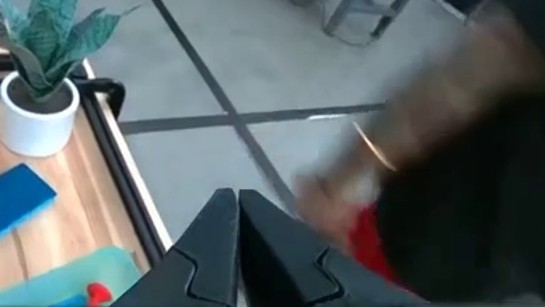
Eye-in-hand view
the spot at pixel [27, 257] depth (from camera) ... 47 centimeters
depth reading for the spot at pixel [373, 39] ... 368 centimeters
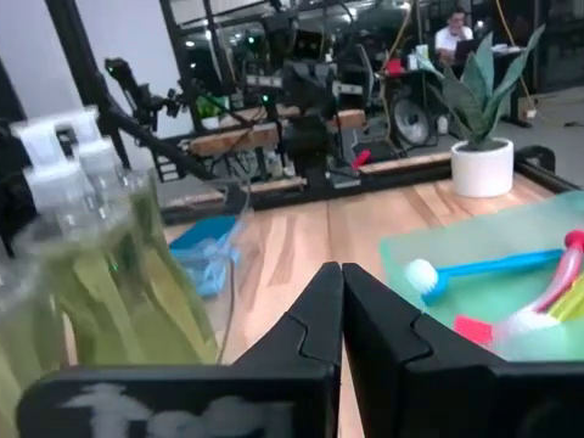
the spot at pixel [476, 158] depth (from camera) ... 60 centimeters
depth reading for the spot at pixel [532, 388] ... 3 centimeters
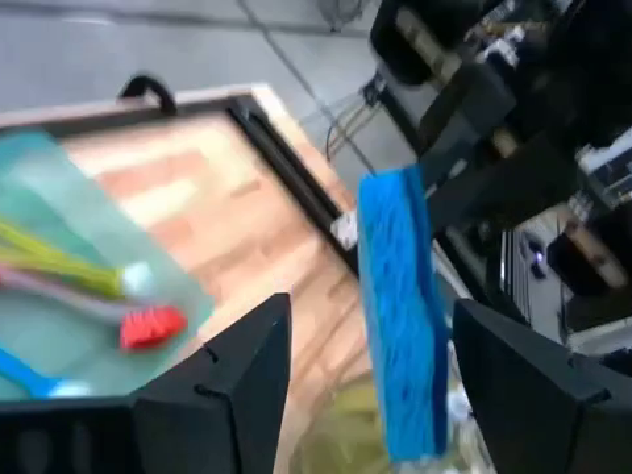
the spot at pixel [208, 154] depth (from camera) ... 68 centimeters
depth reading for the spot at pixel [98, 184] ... 53 centimeters
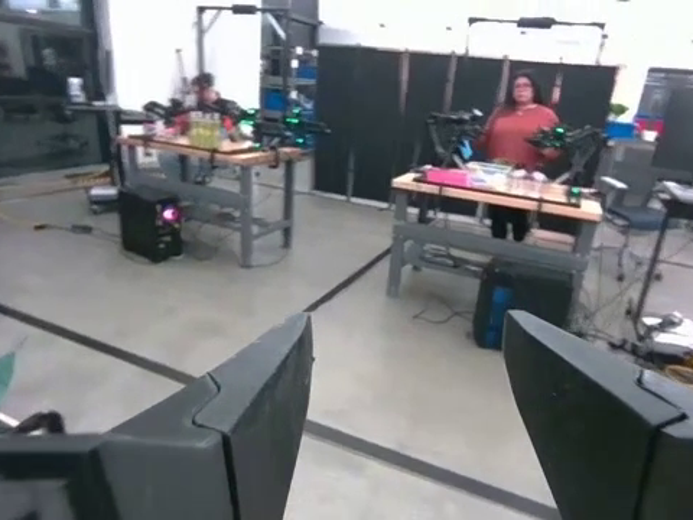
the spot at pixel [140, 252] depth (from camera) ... 366 centimeters
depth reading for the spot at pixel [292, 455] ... 9 centimeters
